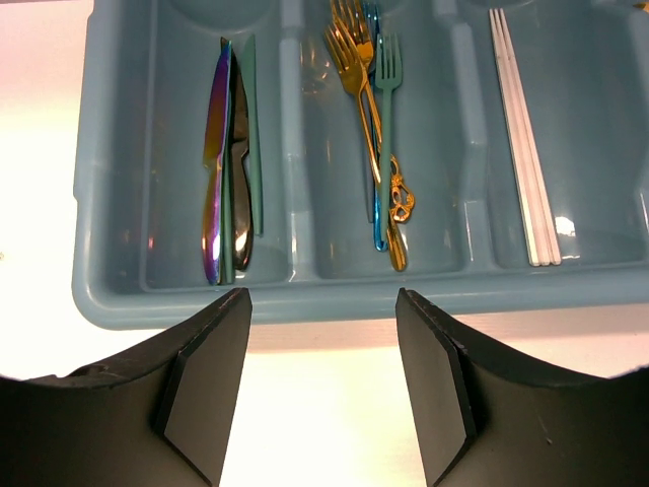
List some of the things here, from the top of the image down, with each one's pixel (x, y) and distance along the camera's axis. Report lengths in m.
1. gold fork: [351, 16]; 0.333 m
2. blue fork: [372, 19]; 0.338 m
3. green knife: [246, 60]; 0.354 m
4. green fork: [388, 71]; 0.337 m
5. gold fork: [353, 75]; 0.335 m
6. iridescent purple knife: [215, 147]; 0.334 m
7. blue-gray cutlery tray: [141, 178]; 0.281 m
8. green knife: [227, 225]; 0.321 m
9. black knife: [243, 232]; 0.321 m
10. white chopstick: [543, 247]; 0.303 m

